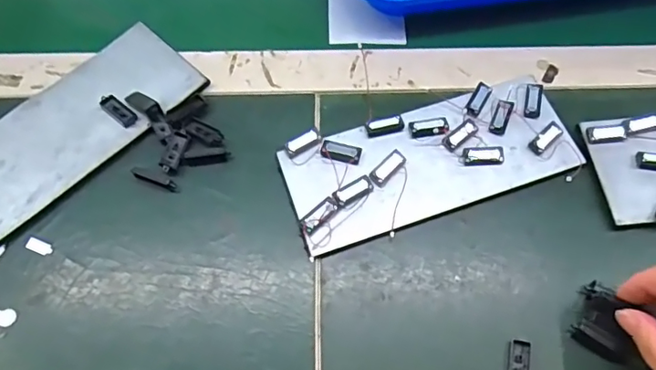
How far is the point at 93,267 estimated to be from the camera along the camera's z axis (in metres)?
0.332

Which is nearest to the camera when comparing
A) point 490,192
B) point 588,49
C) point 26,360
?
point 26,360

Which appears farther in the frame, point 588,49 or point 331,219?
point 588,49

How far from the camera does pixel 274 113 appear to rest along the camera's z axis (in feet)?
1.268

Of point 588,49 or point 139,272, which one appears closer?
point 139,272

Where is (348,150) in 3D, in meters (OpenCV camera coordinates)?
(0.014, -0.024, 0.361)

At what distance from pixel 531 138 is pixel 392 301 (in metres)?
0.153

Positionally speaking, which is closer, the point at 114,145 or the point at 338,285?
the point at 338,285

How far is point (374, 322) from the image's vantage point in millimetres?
318

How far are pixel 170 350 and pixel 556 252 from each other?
0.812ft

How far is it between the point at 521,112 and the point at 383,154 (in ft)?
0.350

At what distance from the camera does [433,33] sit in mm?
425

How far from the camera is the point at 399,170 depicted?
1.167ft

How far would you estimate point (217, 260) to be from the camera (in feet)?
1.106

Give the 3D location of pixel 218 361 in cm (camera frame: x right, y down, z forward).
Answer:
(-6.4, 10.3, 30.8)

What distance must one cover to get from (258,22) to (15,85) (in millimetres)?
190

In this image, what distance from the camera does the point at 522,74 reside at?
15.54 inches

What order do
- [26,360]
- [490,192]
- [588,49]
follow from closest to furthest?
[26,360] → [490,192] → [588,49]

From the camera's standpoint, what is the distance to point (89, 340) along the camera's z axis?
31.3 centimetres

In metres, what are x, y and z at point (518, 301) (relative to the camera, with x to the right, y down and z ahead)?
(0.119, 0.073, 0.320)

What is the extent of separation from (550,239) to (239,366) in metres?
0.212

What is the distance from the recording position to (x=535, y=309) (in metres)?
0.317

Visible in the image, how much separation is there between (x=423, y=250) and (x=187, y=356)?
0.518ft
